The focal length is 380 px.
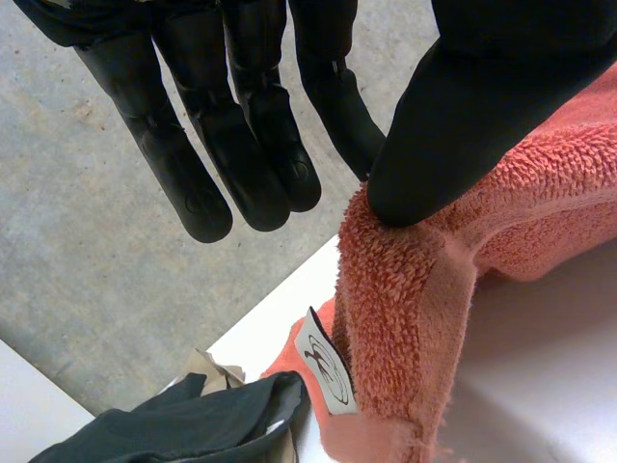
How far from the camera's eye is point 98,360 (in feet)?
2.00

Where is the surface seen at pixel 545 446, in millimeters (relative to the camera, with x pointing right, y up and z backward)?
(113, -101, -180)

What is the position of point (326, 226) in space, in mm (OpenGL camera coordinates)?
(30, 15, -683)

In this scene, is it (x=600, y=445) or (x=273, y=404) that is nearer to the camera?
(x=600, y=445)

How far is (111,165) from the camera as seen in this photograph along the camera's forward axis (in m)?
0.58

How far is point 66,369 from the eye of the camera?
0.60 metres

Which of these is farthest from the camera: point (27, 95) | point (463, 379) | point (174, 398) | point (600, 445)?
point (27, 95)

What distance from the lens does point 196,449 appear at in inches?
10.74

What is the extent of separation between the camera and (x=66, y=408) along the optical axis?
1.894 ft

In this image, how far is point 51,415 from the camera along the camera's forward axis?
1.826ft

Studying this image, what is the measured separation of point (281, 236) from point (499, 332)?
456 millimetres

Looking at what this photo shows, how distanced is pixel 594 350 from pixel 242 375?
13.82 inches

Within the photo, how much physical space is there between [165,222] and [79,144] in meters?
0.17

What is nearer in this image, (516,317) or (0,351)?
(516,317)

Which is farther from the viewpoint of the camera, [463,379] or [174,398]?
[174,398]

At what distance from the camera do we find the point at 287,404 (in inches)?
11.79

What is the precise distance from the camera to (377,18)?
2.185 ft

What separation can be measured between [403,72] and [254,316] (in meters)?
0.51

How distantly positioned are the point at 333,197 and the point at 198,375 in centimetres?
37.6

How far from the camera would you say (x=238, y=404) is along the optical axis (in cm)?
30.5

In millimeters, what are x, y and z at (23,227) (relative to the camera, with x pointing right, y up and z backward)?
(-429, 11, -563)

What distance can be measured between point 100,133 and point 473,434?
2.008ft

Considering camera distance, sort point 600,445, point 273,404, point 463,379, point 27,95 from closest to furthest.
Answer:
point 600,445 → point 463,379 → point 273,404 → point 27,95
